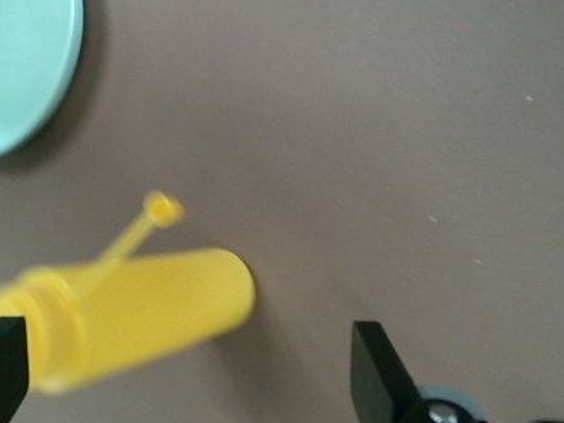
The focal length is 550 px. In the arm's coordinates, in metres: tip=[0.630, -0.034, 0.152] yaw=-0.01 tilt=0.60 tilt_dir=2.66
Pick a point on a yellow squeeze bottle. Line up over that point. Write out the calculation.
Yellow squeeze bottle: pixel (107, 315)
Where the gripper would land: (356, 276)
Gap right in the picture ~ -0.060 m
Gap up in the picture ~ -0.005 m
Picture right, in the arm's axes = (cos(yaw), sin(yaw)) = (cos(-0.01), sin(-0.01)) = (1.000, -0.010)
Picture up, in the arm's axes = (-sin(yaw), cos(yaw)) = (0.010, 1.000)
Move = gap right * picture right + gap up * picture up = -0.060 * (1.000, -0.010) + (-0.005) * (0.010, 1.000) = (-0.060, -0.004) m
Goal = tip + move = (0.630, -0.034) + (-0.060, -0.004) = (0.570, -0.038) m
Distance to move = sqrt((-0.060)**2 + (-0.004)**2) = 0.060 m
Lined up to begin with (within 0.02 m)? 0.060 >= 0.02, so no
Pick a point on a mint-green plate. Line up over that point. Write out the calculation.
Mint-green plate: pixel (3, 20)
Where the gripper would land: (356, 276)
Gap right in the picture ~ -0.295 m
Gap up in the picture ~ 0.195 m
Picture right, in the arm's axes = (cos(yaw), sin(yaw)) = (cos(-0.01), sin(-0.01)) = (1.000, -0.010)
Picture up, in the arm's axes = (-sin(yaw), cos(yaw)) = (0.010, 1.000)
Move = gap right * picture right + gap up * picture up = -0.295 * (1.000, -0.010) + 0.195 * (0.010, 1.000) = (-0.293, 0.198) m
Goal = tip + move = (0.630, -0.034) + (-0.293, 0.198) = (0.337, 0.164) m
Distance to move = sqrt((-0.293)**2 + 0.198**2) = 0.354 m
Lined up to begin with (within 0.02 m)? 0.354 >= 0.02, so no
